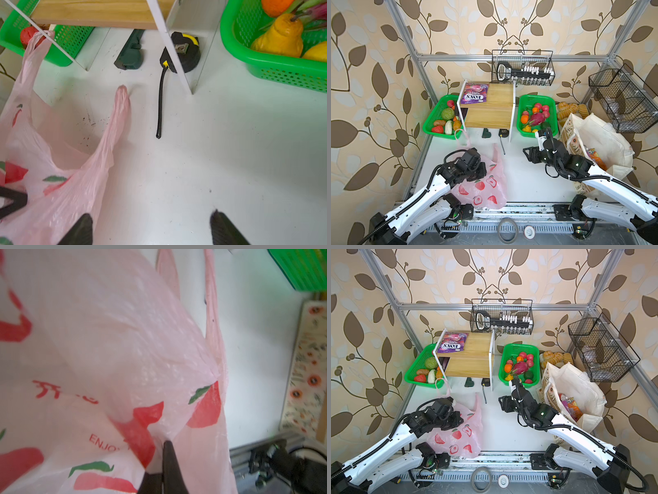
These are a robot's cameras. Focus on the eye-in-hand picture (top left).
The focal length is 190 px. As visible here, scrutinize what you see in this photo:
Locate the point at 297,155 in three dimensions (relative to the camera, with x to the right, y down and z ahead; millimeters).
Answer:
(178, 42, 269)

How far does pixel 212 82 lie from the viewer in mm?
345

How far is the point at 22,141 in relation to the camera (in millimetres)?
262

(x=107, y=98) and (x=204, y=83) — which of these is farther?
(x=107, y=98)

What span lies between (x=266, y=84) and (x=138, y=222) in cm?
29.0

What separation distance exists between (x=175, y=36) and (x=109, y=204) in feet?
1.04

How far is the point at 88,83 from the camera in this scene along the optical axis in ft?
1.49

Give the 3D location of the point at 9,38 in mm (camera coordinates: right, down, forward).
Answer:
(-446, -228, 519)

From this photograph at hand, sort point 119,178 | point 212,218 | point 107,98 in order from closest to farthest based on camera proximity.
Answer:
1. point 212,218
2. point 119,178
3. point 107,98

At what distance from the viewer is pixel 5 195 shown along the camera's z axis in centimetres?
23.7

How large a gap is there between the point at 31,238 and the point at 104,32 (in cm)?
44.8

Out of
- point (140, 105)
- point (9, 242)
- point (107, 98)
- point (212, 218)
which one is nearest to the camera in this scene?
point (212, 218)

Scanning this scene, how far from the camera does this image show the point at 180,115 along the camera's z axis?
345mm

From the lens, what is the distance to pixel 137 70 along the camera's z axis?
415mm

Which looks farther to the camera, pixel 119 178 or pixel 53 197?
pixel 119 178

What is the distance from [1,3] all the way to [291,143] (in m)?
0.80

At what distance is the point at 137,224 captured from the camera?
1.006ft

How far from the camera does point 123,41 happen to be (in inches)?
18.27

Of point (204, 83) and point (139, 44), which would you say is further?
point (139, 44)

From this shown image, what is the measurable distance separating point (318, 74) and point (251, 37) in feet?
0.48

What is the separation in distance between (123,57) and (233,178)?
31.0 cm

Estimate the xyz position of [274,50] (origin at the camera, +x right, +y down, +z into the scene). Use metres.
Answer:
(0.149, -0.091, 0.265)

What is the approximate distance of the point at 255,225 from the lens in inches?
10.19
